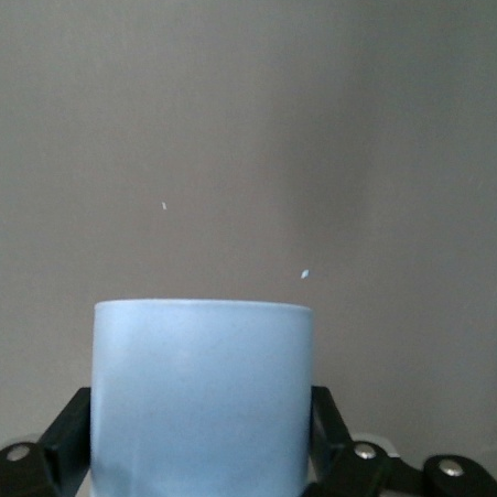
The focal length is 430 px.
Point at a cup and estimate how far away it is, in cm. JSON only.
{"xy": [202, 384], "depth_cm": 11.8}
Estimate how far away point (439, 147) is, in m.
0.413
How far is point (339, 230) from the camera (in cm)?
41.7
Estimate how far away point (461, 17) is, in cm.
40.3
